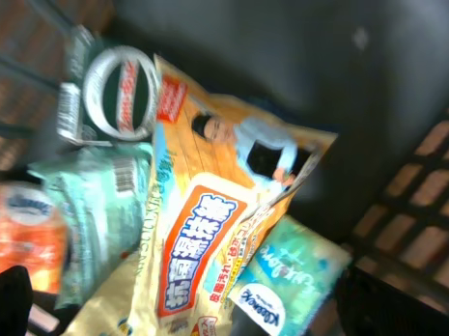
I need to know whether the green packet at [285, 284] is less than 0.063 metres from the hand's fingertips. No.
Which way is the green pack at [108, 93] from the hand, and how far along each of the hand's axes? Use m. Left: 0.042 metres, then up: 0.034 metres, then forward: 0.118 metres.
how far forward along the tool axis is the barcode label at [124, 164] relative to the finger tips
Use m. 0.124 metres.
What direction, left or right, puts the gripper in line with the barcode label at [124, 164]? Left.
